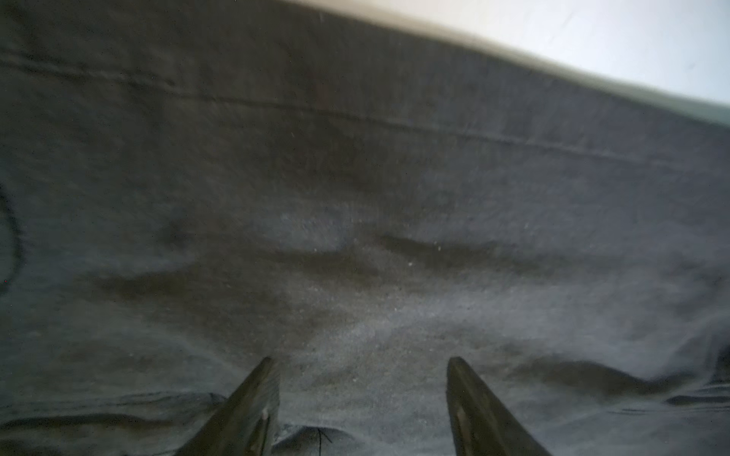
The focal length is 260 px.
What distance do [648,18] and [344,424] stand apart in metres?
0.242

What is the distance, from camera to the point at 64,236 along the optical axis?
0.091m

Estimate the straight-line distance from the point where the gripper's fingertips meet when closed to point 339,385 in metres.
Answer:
0.066

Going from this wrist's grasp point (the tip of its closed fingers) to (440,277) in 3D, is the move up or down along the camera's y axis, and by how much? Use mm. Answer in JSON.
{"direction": "up", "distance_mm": 28}

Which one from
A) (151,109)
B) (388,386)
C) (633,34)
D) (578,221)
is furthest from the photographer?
(388,386)

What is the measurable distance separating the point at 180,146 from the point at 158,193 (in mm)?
19

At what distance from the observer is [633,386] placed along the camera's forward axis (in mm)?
190

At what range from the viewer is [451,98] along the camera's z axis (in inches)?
4.14

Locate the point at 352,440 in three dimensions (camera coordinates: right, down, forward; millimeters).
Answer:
(-8, 134, 171)

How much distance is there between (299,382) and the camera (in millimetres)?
138

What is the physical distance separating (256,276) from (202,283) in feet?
0.074

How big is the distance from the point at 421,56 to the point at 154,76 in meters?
0.092

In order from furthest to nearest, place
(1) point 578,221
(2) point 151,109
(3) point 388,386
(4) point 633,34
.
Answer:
(3) point 388,386
(1) point 578,221
(4) point 633,34
(2) point 151,109

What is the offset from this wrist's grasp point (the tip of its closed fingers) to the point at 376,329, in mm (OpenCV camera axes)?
(7, 0, 41)

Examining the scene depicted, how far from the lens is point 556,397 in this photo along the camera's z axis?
18.0cm

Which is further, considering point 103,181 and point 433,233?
point 433,233

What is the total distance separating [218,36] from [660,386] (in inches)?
13.63

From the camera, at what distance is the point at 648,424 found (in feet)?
0.729

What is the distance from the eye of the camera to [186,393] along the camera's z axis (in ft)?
0.419

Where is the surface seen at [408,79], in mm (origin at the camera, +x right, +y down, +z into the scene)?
(17, -54, 100)

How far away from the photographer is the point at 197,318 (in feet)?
0.371

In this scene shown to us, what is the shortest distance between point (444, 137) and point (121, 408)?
0.191m

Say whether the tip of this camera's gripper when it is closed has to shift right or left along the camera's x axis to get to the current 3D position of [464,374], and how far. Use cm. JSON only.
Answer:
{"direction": "right", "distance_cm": 3.3}

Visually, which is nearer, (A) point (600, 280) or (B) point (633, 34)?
(B) point (633, 34)

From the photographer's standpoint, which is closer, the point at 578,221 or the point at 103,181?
the point at 103,181

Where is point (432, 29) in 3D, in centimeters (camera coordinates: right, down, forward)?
(2.5, -6.9, 9.5)

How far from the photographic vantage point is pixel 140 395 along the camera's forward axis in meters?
0.121
